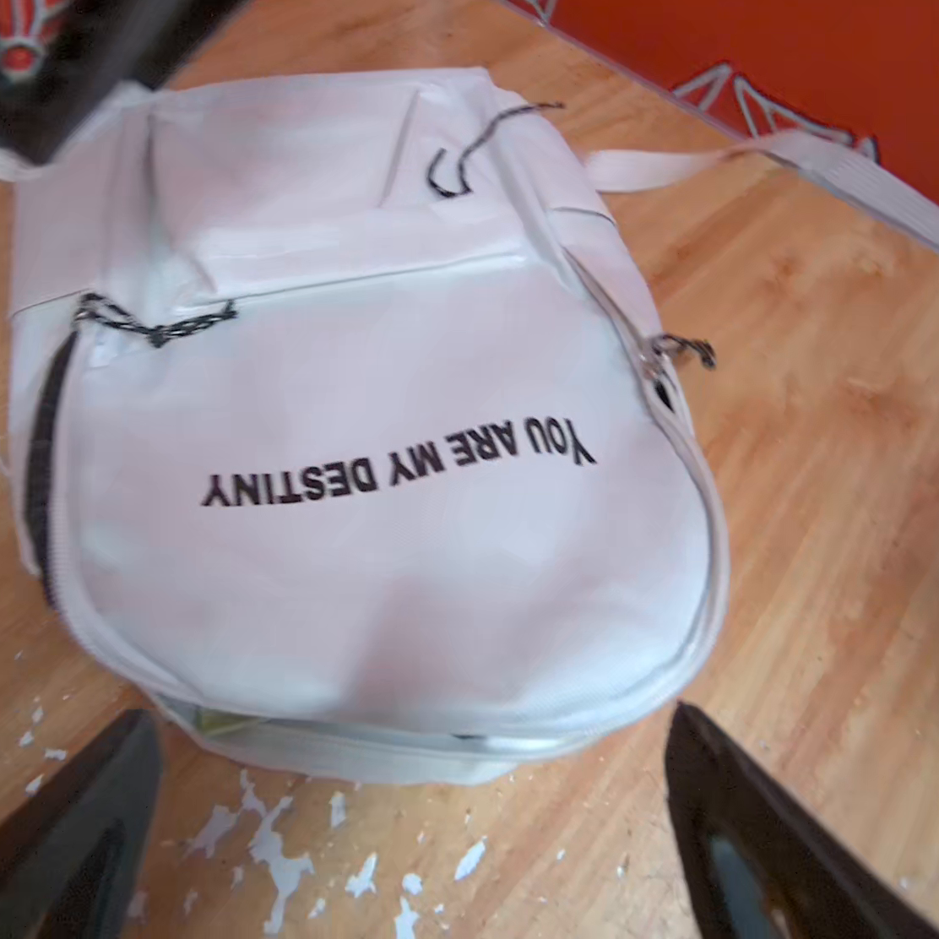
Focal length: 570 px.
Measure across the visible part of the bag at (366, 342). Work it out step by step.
Real size ~ 41.3 cm
Edge pixels: (362, 74), (374, 781)
Size in the image = sqrt((374 - 362)**2 + (781 - 74)**2) = 707 px
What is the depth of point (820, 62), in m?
0.47
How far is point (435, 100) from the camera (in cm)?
41.1
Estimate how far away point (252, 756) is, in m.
0.23
